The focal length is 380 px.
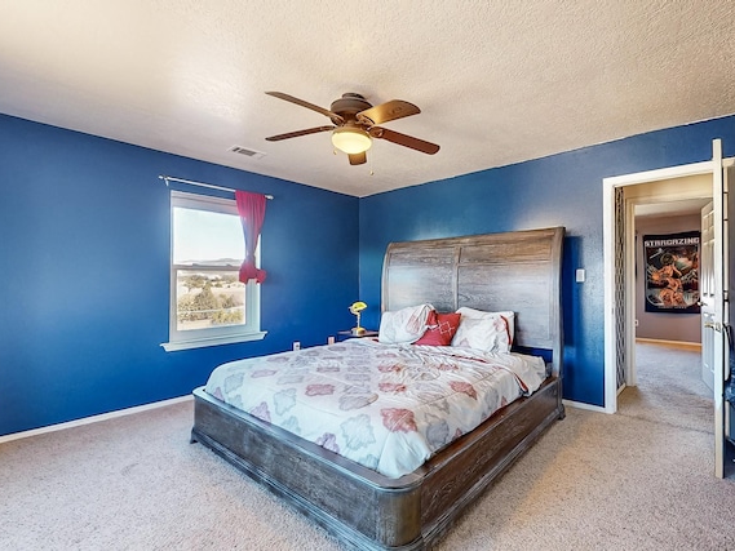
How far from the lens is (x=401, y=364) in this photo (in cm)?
289

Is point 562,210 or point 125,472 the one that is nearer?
point 125,472

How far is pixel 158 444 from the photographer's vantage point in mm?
2891

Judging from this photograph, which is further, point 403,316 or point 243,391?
point 403,316

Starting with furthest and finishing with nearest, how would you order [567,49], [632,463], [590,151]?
[590,151], [632,463], [567,49]

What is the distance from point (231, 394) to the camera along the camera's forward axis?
260 centimetres

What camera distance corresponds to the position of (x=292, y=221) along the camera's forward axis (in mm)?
4883

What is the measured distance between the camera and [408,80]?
7.83 feet

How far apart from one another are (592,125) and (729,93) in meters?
0.83

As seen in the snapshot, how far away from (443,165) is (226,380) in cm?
309

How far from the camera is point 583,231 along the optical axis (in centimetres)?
361

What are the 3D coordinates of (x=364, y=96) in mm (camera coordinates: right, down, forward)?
(-14, -1236, 2586)

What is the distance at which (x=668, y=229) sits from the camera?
7.01 metres

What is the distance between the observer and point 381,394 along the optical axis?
2.17 meters

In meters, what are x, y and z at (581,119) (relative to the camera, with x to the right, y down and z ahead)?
(1.71, -1.24, 2.94)

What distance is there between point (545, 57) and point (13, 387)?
175 inches

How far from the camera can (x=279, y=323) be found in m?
4.73

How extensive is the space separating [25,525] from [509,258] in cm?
397

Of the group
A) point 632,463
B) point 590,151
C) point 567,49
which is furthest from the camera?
point 590,151

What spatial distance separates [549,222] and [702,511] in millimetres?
2607

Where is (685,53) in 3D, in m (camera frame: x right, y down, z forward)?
(1.79, -1.25, 2.06)

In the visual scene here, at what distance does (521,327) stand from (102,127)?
4.17 m

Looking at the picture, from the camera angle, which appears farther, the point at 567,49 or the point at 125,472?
the point at 125,472
